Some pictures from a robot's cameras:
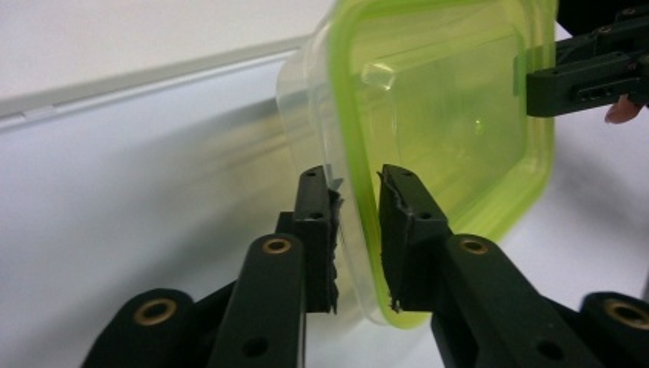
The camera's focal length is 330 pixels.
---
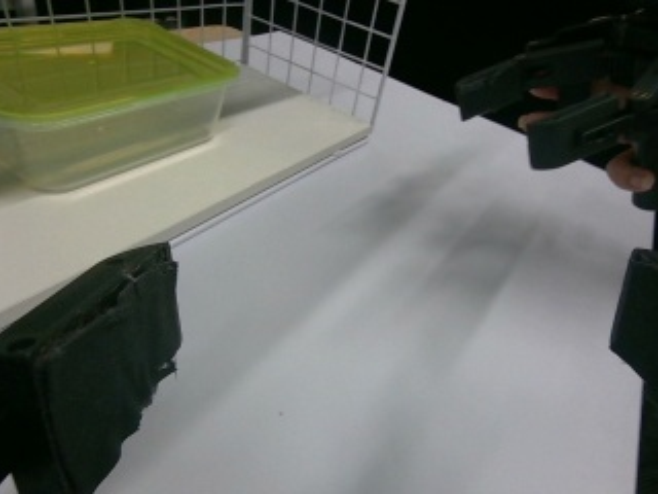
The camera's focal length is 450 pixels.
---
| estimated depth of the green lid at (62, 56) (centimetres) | 30.4 |
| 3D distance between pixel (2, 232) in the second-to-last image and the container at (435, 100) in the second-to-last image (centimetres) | 18.0 |
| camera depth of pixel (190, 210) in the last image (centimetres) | 26.2 |
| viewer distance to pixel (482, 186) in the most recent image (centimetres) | 38.7 |
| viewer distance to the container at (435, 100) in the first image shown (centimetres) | 16.3 |
